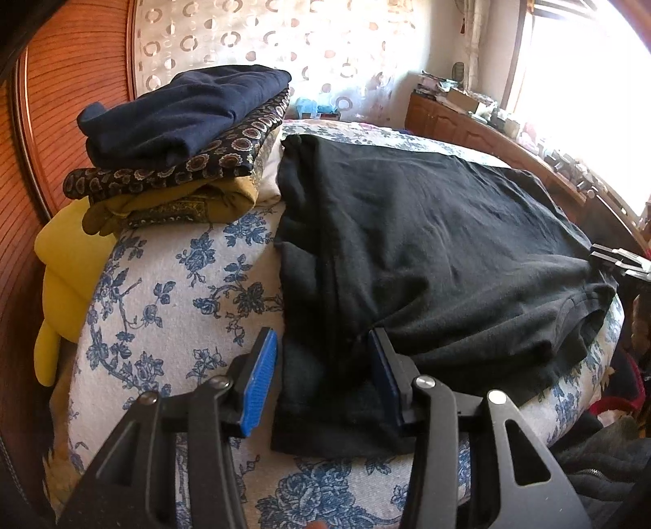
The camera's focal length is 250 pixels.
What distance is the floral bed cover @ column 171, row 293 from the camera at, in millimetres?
134 mm.
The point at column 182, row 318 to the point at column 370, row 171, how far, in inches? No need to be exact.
8 in.
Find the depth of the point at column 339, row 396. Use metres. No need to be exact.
0.10 m.
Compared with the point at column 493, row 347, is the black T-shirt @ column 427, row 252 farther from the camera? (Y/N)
Y.
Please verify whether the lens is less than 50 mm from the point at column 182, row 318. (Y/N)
N.
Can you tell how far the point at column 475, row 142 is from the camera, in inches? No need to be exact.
50 in.
